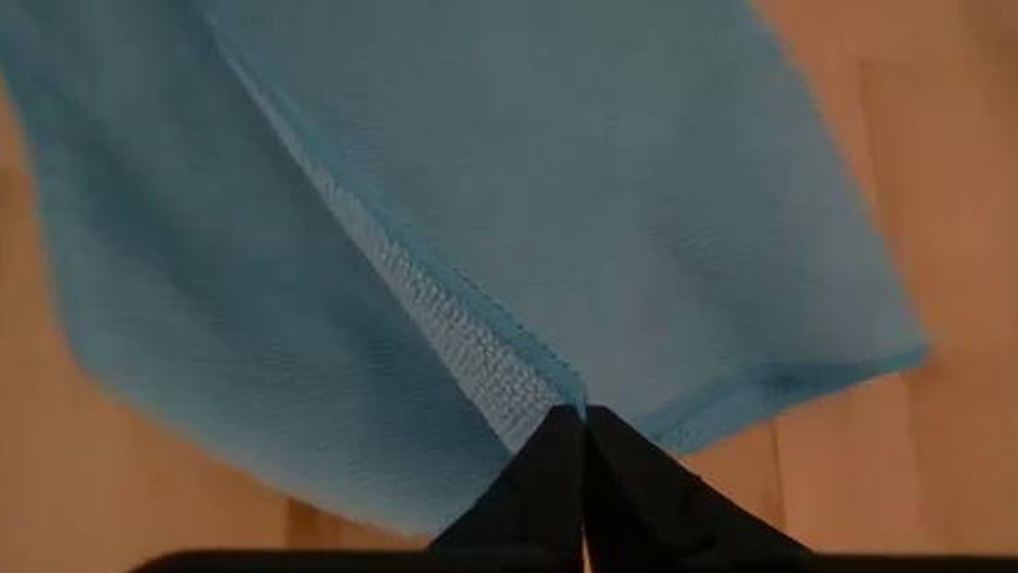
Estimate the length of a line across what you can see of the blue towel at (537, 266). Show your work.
Real size ≈ 23.1 cm
Edges: (52, 266), (888, 266)
Apparent size = 888 - 52 = 836 px
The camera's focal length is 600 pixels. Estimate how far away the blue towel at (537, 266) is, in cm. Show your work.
Distance = focal length · real size / apparent size = 600 · 23.1 / 836 = 16.6 cm
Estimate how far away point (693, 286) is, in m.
0.172
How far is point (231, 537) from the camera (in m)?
0.141
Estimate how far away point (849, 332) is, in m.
0.179
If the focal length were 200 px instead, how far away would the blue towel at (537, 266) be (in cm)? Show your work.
Distance = focal length · real size / apparent size = 200 · 23.1 / 836 = 5.5 cm
